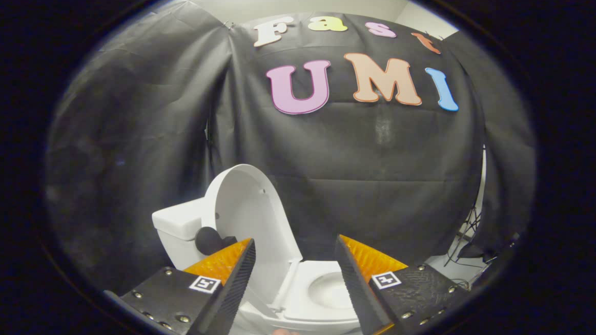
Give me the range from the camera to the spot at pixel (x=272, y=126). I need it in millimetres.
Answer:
785 millimetres
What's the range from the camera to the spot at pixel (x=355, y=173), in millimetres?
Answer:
707 millimetres
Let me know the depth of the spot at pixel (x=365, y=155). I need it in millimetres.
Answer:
695 millimetres
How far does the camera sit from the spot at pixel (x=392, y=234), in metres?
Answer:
0.657 metres
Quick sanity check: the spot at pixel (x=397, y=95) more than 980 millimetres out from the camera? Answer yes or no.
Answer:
No
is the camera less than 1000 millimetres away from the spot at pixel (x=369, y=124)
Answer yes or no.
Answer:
Yes
